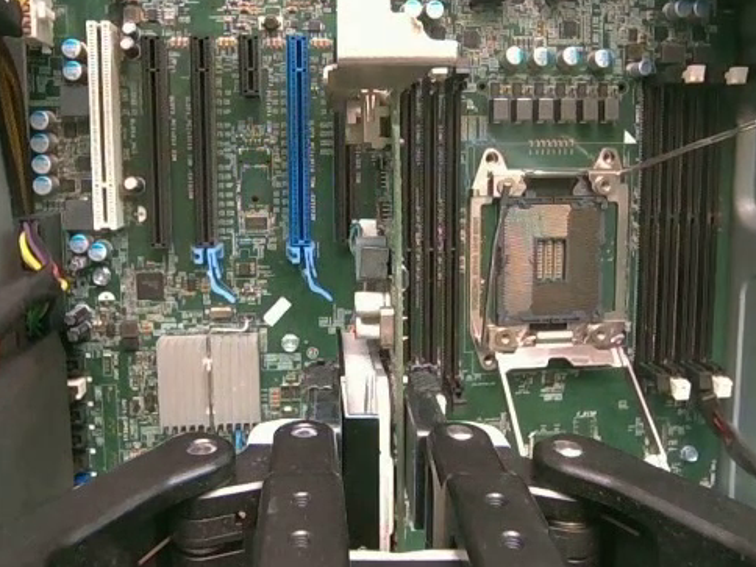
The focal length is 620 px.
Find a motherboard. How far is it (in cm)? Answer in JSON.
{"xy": [216, 160], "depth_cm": 27.0}
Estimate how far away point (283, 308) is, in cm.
27.8
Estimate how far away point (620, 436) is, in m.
0.297
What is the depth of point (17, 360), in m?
0.211
